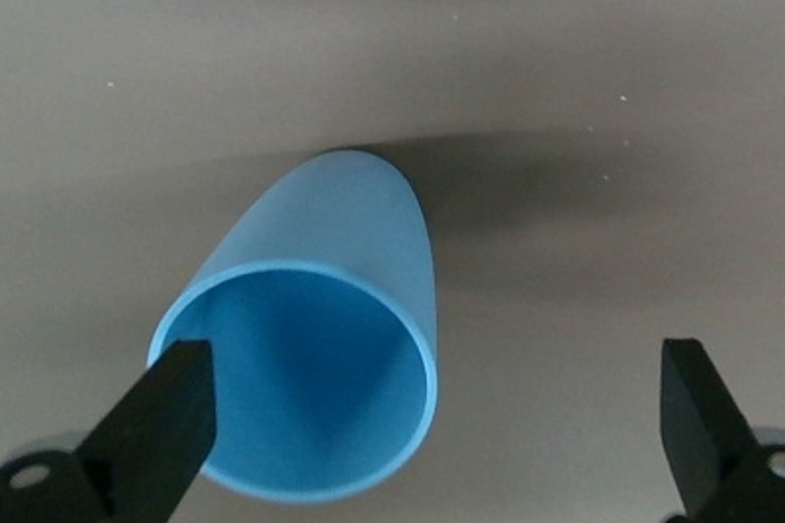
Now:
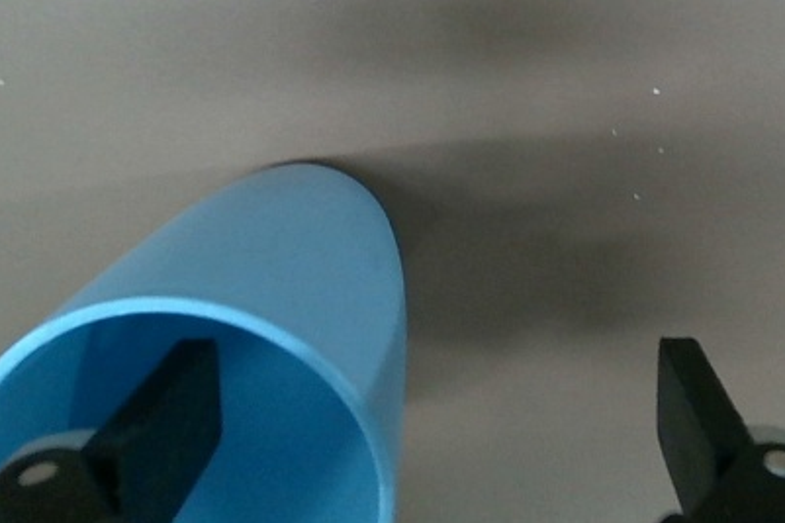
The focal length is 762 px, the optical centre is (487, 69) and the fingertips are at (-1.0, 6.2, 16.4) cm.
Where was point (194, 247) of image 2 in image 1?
[284, 222]
